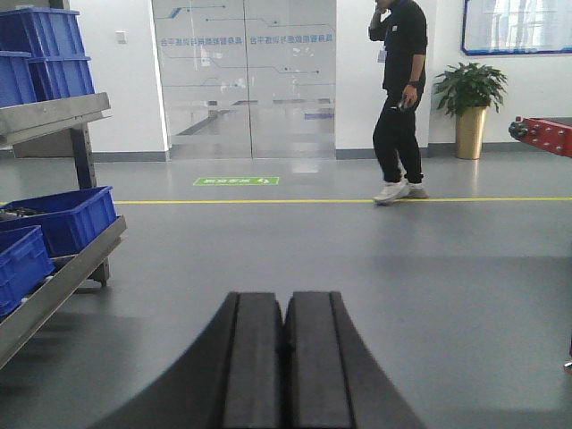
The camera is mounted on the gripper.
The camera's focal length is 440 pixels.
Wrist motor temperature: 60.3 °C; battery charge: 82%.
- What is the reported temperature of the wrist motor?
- The wrist motor temperature is reported as 60.3 °C.
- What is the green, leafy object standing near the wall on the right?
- It is a potted plant.
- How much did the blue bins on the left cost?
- The photo does not show the price of the blue bins, so I cannot tell.
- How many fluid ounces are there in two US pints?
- There are 32 US fluid ounces in two US pints.
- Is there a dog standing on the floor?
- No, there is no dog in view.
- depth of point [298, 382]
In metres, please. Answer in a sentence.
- The distance between the lens and point [298, 382] is 0.08 meters.
